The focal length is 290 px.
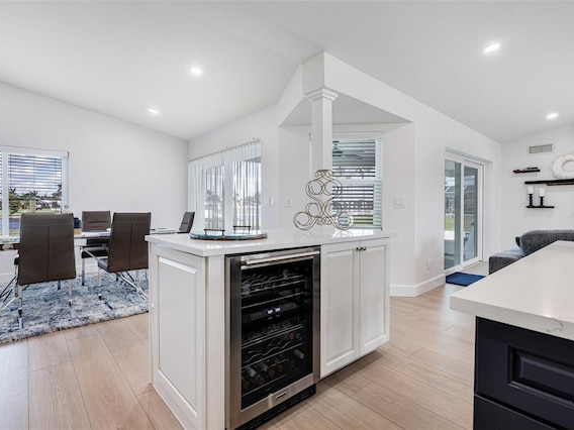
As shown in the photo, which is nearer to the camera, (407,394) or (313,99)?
(407,394)

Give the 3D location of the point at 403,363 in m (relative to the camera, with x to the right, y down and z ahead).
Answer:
(0.81, 1.04, 2.04)

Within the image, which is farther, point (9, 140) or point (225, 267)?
point (9, 140)

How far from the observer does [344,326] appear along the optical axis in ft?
5.93

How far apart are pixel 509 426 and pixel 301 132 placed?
3.60m

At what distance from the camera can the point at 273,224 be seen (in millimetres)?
4123

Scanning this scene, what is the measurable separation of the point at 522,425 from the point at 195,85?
4162 mm

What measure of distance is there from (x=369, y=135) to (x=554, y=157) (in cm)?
420

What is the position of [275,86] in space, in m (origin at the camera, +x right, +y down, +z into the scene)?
(-0.14, -1.56, 3.55)

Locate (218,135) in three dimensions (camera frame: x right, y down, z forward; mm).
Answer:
(-1254, -1455, 5358)

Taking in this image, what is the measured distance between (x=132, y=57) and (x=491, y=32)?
3.54 metres

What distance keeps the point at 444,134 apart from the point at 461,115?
0.45m

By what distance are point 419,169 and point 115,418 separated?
146 inches

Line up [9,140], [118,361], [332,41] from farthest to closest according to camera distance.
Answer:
[9,140] > [332,41] > [118,361]

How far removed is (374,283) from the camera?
2.02 meters

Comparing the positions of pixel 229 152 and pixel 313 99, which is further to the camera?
pixel 229 152

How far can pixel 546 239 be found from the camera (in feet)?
9.01

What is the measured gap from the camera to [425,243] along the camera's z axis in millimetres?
3846

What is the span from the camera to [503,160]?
19.6 ft

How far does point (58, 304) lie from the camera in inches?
125

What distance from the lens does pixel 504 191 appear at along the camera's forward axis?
5.94 meters

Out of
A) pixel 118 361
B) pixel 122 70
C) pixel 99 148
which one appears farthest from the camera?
pixel 99 148

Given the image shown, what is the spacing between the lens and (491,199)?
5829mm
